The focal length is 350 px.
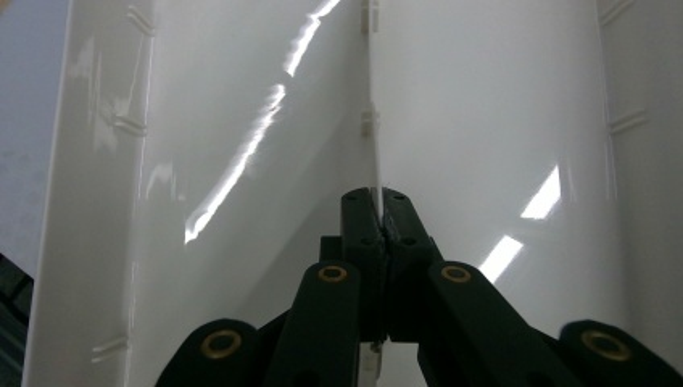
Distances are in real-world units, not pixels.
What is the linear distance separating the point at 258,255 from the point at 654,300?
18.5 centimetres

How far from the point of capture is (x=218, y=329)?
0.063m

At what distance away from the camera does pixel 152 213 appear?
17.7 centimetres

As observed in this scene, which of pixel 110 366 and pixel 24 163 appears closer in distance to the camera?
pixel 110 366

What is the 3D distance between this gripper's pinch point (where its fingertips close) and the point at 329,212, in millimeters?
65

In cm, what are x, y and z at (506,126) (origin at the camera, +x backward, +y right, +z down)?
(-17.8, 8.5, -3.4)

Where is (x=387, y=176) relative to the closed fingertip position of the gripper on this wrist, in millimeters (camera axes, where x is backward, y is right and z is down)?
(-63, 13, -15)

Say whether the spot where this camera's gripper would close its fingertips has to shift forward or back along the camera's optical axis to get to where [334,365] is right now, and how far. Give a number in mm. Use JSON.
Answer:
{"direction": "back", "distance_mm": 60}

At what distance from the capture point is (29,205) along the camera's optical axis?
0.873 ft

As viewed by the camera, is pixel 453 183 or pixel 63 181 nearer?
pixel 63 181

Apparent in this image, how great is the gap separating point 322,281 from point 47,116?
1.051 ft

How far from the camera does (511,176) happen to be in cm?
17.5

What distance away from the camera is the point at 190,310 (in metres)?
0.172

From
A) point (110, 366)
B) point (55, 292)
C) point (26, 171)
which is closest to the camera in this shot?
point (55, 292)

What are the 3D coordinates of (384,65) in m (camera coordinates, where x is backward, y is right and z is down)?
(-0.182, 0.023, -0.067)

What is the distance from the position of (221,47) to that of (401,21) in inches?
3.83

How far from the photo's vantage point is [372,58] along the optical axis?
0.180 meters

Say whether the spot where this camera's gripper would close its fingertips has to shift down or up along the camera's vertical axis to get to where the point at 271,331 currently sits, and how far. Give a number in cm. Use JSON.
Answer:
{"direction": "down", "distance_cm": 2.0}

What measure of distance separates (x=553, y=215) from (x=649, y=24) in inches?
3.85

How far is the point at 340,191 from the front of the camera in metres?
0.176

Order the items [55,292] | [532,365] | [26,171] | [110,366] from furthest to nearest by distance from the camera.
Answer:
[26,171], [110,366], [55,292], [532,365]

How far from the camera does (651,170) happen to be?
0.159 meters

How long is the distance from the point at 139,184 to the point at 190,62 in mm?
70

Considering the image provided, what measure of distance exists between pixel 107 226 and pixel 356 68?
0.144m

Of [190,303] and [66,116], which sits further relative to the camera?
[190,303]

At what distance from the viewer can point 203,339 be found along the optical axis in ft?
0.198

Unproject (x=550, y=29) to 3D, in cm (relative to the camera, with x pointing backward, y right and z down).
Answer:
(-18.3, 11.2, -8.6)
